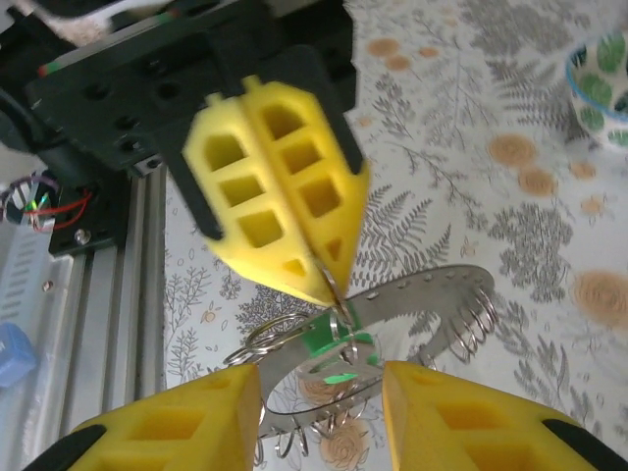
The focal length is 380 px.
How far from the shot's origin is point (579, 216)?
11.46 inches

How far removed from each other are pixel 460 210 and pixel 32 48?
1.157ft

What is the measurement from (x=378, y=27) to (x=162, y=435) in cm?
52.7

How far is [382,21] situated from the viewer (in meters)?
0.497

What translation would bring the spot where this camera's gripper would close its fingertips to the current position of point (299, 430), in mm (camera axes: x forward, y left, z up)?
(141, 12, -85)

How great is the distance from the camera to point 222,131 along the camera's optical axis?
106mm

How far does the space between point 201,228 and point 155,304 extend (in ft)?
0.762

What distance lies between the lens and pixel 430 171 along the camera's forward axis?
33.9cm

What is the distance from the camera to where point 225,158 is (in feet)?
0.364

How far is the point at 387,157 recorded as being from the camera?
1.171 feet

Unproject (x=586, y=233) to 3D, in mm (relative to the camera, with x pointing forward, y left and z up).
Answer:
(282, -201, 2)

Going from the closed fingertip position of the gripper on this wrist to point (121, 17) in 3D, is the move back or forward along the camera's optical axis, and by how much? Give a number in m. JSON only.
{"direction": "forward", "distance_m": 0.033}

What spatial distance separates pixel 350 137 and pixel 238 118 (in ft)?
0.104

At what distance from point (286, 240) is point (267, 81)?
4.5cm

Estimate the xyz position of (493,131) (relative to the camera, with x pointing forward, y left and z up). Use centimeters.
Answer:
(35.5, -16.4, 9.6)

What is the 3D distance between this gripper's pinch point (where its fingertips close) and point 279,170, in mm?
56

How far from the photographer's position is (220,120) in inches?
4.15

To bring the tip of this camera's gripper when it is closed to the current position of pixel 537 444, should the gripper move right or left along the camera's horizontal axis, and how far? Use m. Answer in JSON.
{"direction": "right", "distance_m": 0.032}

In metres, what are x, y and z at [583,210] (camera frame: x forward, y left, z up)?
(0.293, -0.206, 0.019)

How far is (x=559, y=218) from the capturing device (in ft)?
0.960

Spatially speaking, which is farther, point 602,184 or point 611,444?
point 602,184

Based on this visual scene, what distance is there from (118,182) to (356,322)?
13.57 inches

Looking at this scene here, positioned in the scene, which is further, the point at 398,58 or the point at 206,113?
the point at 398,58

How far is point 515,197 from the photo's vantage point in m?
0.310

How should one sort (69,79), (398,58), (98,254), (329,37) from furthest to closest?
(398,58), (98,254), (329,37), (69,79)

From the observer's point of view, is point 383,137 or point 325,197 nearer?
point 325,197

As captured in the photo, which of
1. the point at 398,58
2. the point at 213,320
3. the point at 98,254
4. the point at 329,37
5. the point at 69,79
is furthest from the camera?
the point at 398,58
